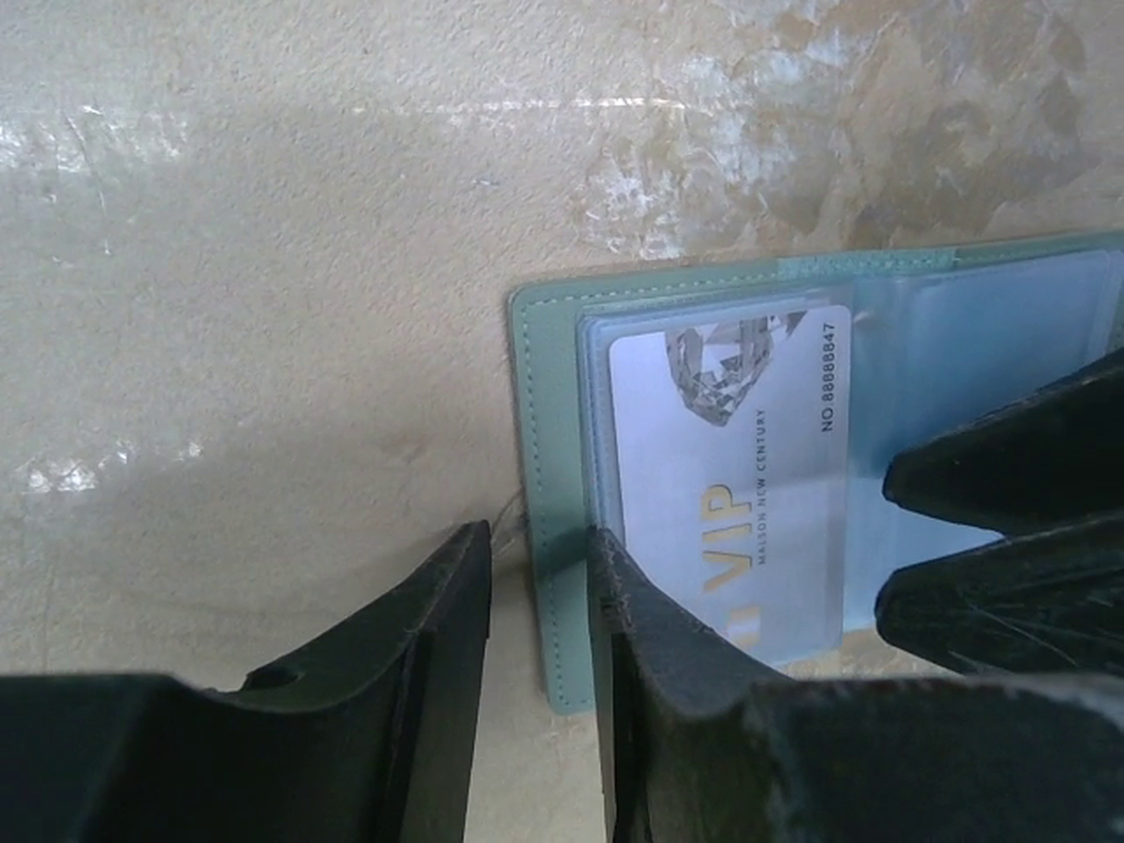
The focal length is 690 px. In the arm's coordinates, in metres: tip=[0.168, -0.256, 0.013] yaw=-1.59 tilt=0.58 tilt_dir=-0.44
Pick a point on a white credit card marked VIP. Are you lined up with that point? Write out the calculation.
White credit card marked VIP: at (727, 408)
Going straight down, the gripper lands at: (530, 530)
Error right in the image ≈ 0.042 m
Error up in the image ≈ 0.027 m
Image right, in the arm's axes = (cos(yaw), sin(yaw)) = (cos(-1.59), sin(-1.59)) = (-0.019, -1.000)
Image up, in the arm's axes = (-sin(yaw), cos(yaw)) = (1.000, -0.019)
Move = error right × image right + error up × image up = 0.042 × (-0.019, -1.000) + 0.027 × (1.000, -0.019) = (0.026, -0.043) m
New position = tip + move = (0.168, -0.256) + (0.026, -0.043) = (0.194, -0.299) m
Distance to move = √(0.026² + (-0.043)²) = 0.050 m
Lined up (within 0.02 m)? 0.050 ≥ 0.02, so no
